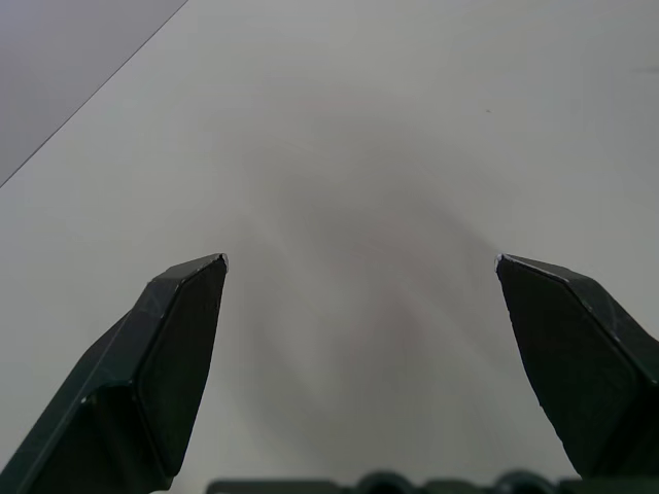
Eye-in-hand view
**what depth is point (178, 320) at
(in mm) Use a full sentence.**
The scene depth at point (178, 320) is 70 millimeters.

**Between point (196, 268) and point (380, 326), which is nearer the lens? Use a full sentence.**
In the comparison between point (380, 326) and point (196, 268), the closer to the camera is point (196, 268).

**what depth is point (592, 399) at
(in mm) Use a full sentence.**
Along the camera's viewing axis, point (592, 399) is 66 millimeters out.

**How much distance separates the camera from point (373, 249) in mm? Use a full sentence.**
The range from the camera to point (373, 249) is 143 millimeters.

**What's the camera's distance to point (153, 444) in mm? Use a full sentence.**
The range from the camera to point (153, 444) is 63 millimeters.

**Judge whether point (589, 428) lies more than 40 millimeters away from the camera.**
Yes.

**Q: distance between point (380, 326) and point (589, 428) in mm? Use a full sentence.**
Measured in 3D, the distance from point (380, 326) to point (589, 428) is 69 millimeters.

**Report the point-to-point distance between point (373, 249) and point (153, 444). (in mm) Use a full sentence.**
A string stretched from point (373, 249) to point (153, 444) would measure 96 millimeters.

